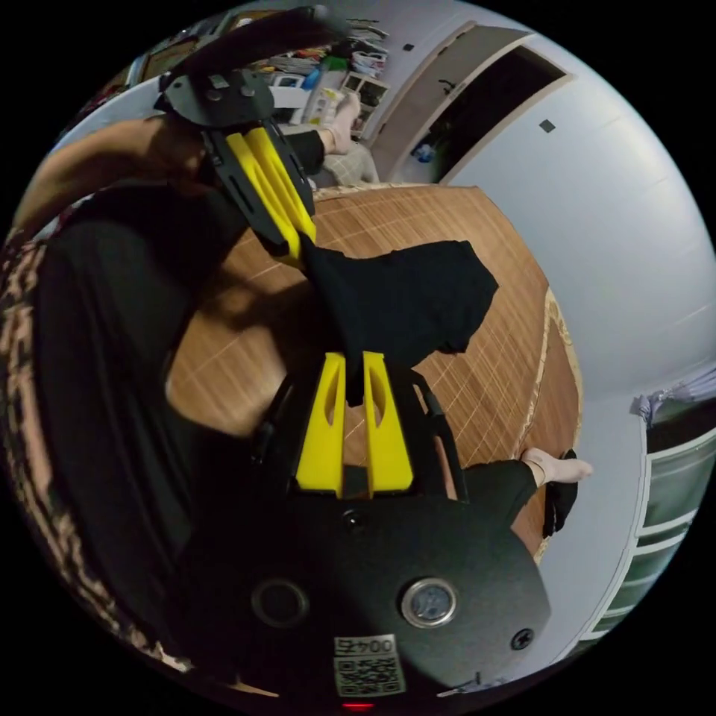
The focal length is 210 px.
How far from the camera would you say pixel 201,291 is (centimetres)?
23.4 cm, roughly.
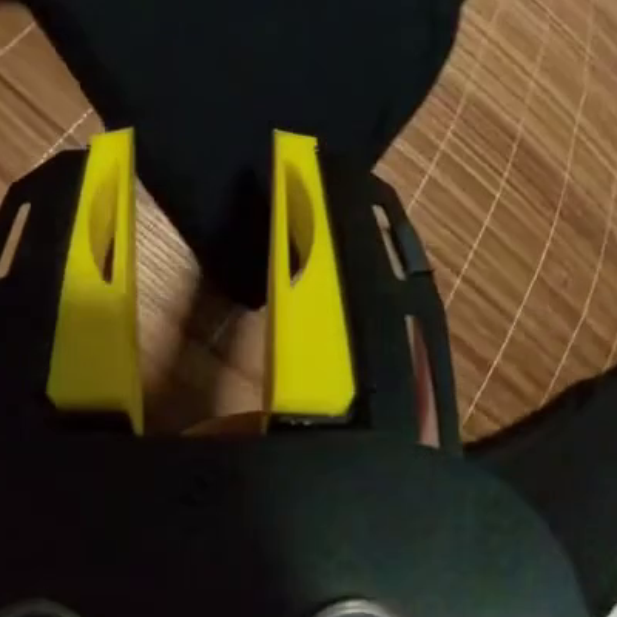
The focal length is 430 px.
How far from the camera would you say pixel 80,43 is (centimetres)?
17.8 cm, roughly.
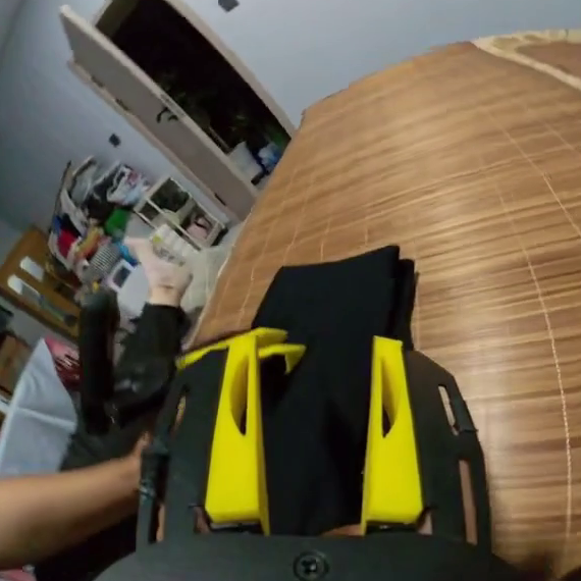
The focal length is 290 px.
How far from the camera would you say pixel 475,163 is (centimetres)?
31.7 cm, roughly.
